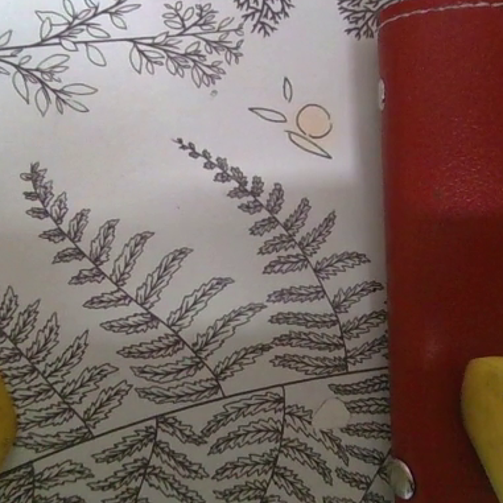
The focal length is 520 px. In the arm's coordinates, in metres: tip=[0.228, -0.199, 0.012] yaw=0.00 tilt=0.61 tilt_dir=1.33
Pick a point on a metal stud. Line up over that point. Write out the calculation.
Metal stud: pixel (400, 478)
Where the gripper would land: (242, 372)
Gap right in the image ≈ 0.028 m
Gap up in the image ≈ -0.019 m
Image right, in the arm's axes = (cos(yaw), sin(yaw)) = (cos(0.00), sin(0.00)) = (1.000, 0.000)
Image up, in the arm's axes = (-sin(yaw), cos(yaw)) = (0.000, 1.000)
Move = gap right × image right + gap up × image up = 0.028 × (1.000, 0.000) + (-0.019) × (0.000, 1.000) = (0.028, -0.019) m
Goal = tip + move = (0.228, -0.199) + (0.028, -0.019) = (0.256, -0.218) m
Distance to move = √(0.028² + (-0.019)²) = 0.034 m
Already lined up (within 0.02 m)? 0.034 ≥ 0.02, so no
